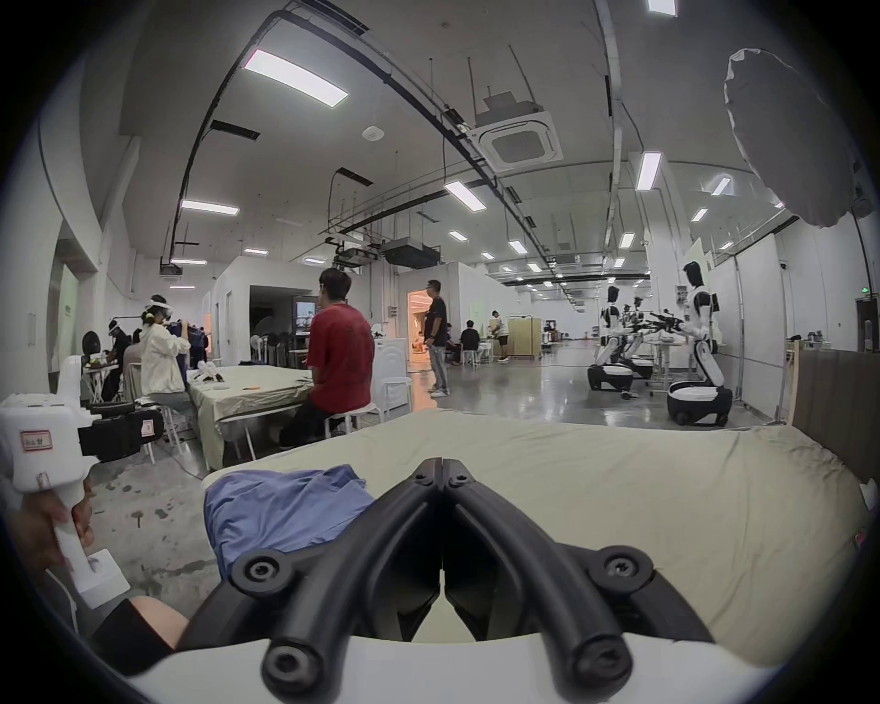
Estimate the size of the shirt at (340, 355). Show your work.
Real size ~ 63.0 cm
Opposite edges: (335, 413), (345, 303)
Apparent size = sqrt((345 - 335)**2 + (413 - 303)**2) = 110 px
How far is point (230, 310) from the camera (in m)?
5.175
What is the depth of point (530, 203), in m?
6.899
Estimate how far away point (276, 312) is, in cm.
673.3
